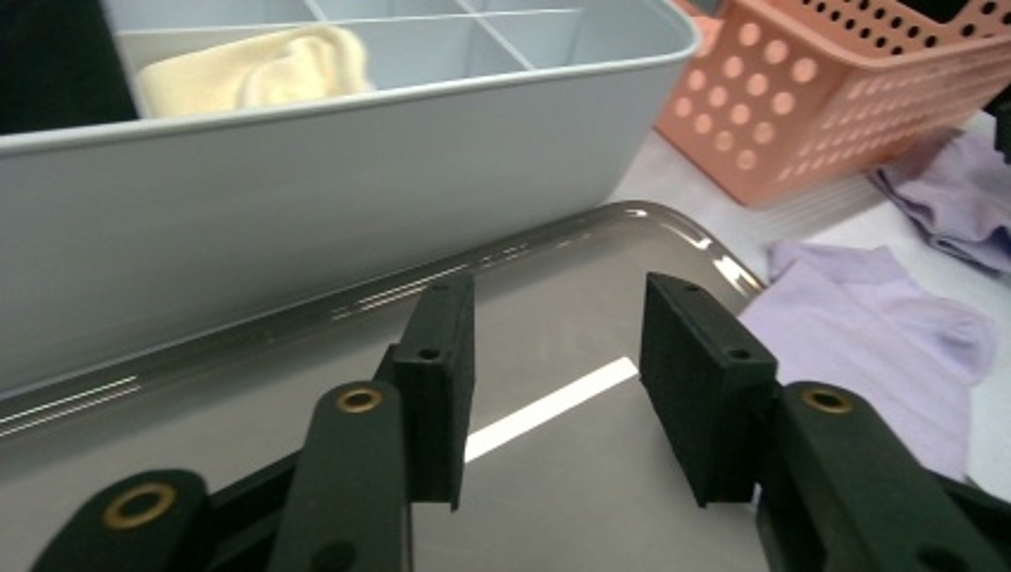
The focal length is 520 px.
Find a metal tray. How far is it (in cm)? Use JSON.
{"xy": [578, 504], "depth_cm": 14.3}
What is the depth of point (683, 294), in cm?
9.5
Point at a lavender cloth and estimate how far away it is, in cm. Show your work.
Position in the image: (857, 330)
Edges: (774, 280), (969, 395)
Size in pixels = √((969 - 774)² + (395 - 280)²) = 226 px
True size ≈ 8.8 cm
Distance from the camera = focal length · true size / size in pixels = 520 · 8.8 / 226 = 20.2 cm
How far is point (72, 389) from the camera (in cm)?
13.4
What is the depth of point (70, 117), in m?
0.111
